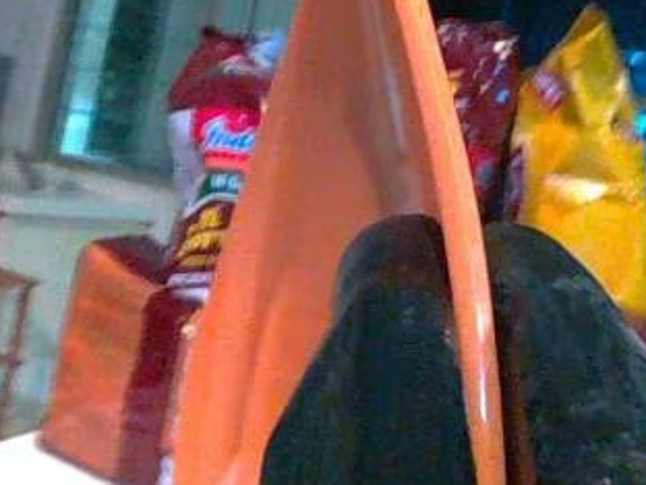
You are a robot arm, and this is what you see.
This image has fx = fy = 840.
I wonder if the spot at column 116, row 405 is further away from the camera than the spot at column 533, row 367.
A) No
B) Yes
B) Yes
What is the distance between the camera and the spot at column 593, row 104?
A) 27.9 inches
B) 15.4 inches
B) 15.4 inches
camera to the spot at column 230, row 316 distance pls
A) 8.4 inches
B) 12.0 inches
C) 17.0 inches
D) 24.1 inches
A) 8.4 inches
